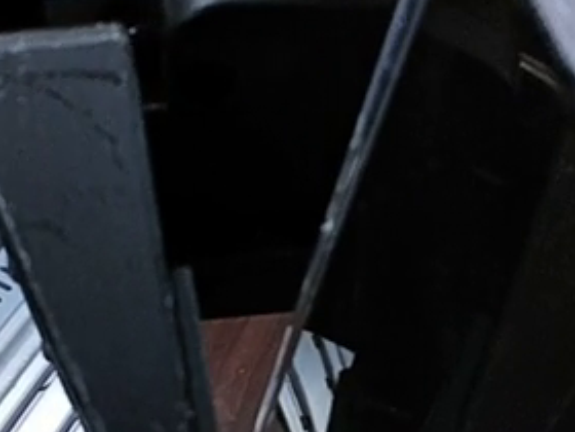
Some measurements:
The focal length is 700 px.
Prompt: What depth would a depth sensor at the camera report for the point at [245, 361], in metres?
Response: around 0.414 meters

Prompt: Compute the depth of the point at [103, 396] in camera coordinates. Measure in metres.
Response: around 0.059 meters

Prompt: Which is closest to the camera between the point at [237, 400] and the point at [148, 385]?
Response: the point at [148, 385]

